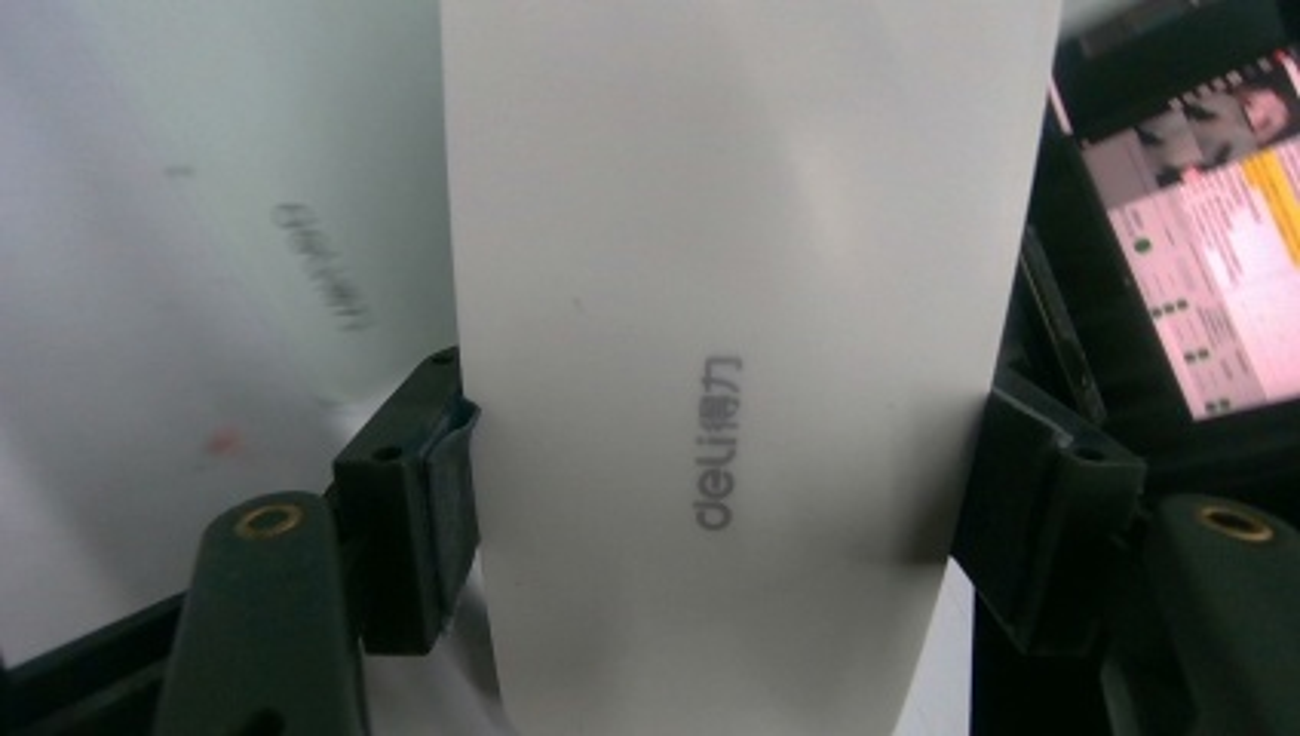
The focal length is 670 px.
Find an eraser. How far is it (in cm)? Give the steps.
Pixel: (737, 351)
Endpoints: (464, 368), (994, 368)
Size in pixels = 994 - 464 = 530 px
Physical size ≈ 6.5 cm
Depth = focal length · physical size / size in pixels = 670 · 6.5 / 530 = 8.2 cm
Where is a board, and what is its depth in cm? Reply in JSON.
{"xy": [197, 308], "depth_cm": 10.0}
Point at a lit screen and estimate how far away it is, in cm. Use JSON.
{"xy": [1197, 231], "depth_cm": 121.7}
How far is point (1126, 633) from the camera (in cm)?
6.8
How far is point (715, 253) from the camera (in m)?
0.078
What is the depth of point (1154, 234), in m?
1.260
